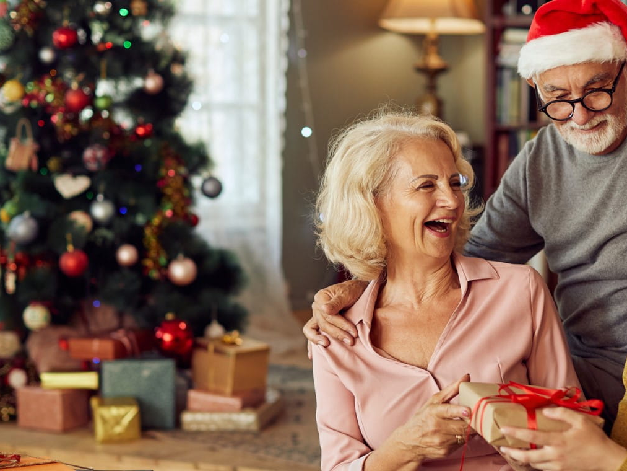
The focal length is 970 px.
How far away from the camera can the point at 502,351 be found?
1775 millimetres

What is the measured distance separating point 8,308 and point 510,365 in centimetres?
245

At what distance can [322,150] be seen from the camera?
5.55 metres

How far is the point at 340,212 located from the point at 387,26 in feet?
12.3

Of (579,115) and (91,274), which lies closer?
(579,115)

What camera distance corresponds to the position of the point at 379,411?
1.79m

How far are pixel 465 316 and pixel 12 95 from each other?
235 cm

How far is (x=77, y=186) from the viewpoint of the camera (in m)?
3.61

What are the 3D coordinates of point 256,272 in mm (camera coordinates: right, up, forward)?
(-308, -204, 5302)

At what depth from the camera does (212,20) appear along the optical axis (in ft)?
16.6

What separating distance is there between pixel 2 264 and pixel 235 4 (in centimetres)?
208

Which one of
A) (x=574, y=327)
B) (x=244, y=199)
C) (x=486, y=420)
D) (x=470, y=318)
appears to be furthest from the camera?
(x=244, y=199)

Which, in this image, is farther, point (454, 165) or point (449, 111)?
point (449, 111)

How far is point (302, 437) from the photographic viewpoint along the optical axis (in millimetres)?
3520

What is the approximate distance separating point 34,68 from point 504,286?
94.5 inches

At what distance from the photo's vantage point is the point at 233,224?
17.1 ft

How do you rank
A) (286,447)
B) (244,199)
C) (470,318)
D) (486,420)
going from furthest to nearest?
1. (244,199)
2. (286,447)
3. (470,318)
4. (486,420)

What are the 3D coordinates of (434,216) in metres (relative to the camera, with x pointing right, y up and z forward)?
(0.23, 0.04, 1.83)

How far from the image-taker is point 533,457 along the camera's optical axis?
1405 mm

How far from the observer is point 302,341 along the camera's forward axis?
5115 mm

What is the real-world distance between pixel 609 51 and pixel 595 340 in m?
0.64

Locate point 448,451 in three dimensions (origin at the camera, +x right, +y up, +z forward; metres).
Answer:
(0.23, -0.36, 1.61)

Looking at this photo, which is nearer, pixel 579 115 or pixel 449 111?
pixel 579 115
